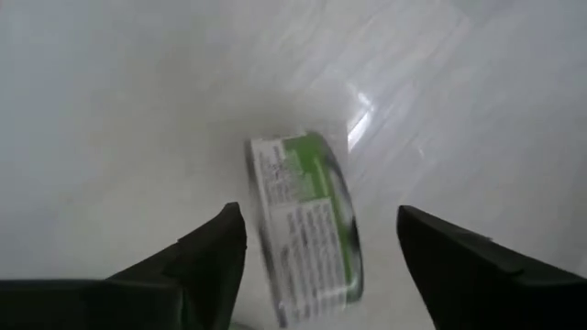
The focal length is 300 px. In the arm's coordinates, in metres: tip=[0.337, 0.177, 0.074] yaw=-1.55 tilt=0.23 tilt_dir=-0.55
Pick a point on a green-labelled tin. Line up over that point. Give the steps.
Green-labelled tin: pixel (305, 217)
Where the gripper would land: (325, 216)
Error right in the image ≈ -0.008 m
Error up in the image ≈ 0.002 m
Image right, in the arm's axes = (cos(yaw), sin(yaw)) = (cos(-1.55), sin(-1.55)) = (0.021, -1.000)
Image up, in the arm's axes = (-sin(yaw), cos(yaw)) = (1.000, 0.021)
Move = error right × image right + error up × image up = -0.008 × (0.021, -1.000) + 0.002 × (1.000, 0.021) = (0.002, 0.008) m
Target = tip + move = (0.337, 0.177) + (0.002, 0.008) = (0.339, 0.185) m
Length of the move = √(0.002² + 0.008²) = 0.008 m
Lined up before moving (within 0.02 m)? 0.008 < 0.02, so yes
